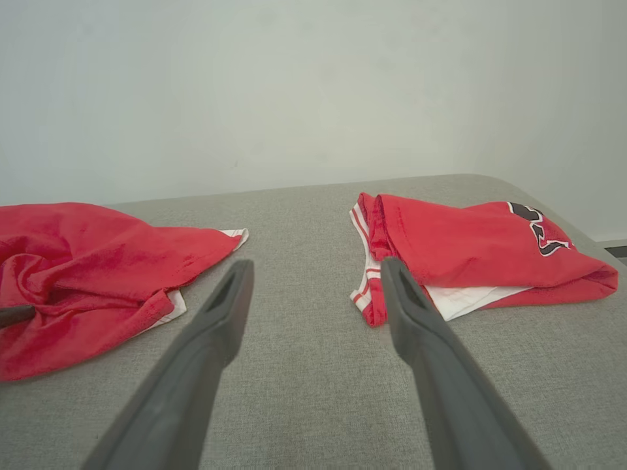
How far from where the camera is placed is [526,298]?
0.254m

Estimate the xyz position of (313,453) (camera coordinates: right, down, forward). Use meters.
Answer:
(0.000, 0.132, 0.181)

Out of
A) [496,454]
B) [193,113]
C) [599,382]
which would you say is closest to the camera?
[496,454]

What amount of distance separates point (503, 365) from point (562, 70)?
0.617m

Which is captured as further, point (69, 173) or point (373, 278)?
point (69, 173)

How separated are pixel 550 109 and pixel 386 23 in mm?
357

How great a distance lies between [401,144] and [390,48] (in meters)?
0.164

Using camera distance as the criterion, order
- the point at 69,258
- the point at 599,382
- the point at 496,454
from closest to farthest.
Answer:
the point at 496,454 < the point at 599,382 < the point at 69,258

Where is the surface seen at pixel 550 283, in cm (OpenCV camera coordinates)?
(20.0, 4.0, 25.2)

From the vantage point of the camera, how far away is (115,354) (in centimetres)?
24.6

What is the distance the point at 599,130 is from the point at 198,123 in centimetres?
79.0

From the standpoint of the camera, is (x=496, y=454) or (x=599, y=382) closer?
(x=496, y=454)

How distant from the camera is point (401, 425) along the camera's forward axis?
0.189 m

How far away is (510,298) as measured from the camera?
0.254m

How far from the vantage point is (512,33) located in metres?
0.541

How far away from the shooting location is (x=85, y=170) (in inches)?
25.34

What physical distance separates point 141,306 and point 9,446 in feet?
0.394

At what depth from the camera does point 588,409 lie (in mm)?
184

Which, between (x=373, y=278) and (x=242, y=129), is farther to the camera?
(x=242, y=129)

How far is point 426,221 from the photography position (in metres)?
0.309

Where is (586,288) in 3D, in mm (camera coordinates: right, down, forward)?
(236, 45, 254)

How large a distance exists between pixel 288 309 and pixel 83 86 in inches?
22.80

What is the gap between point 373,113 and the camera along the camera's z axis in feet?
1.974
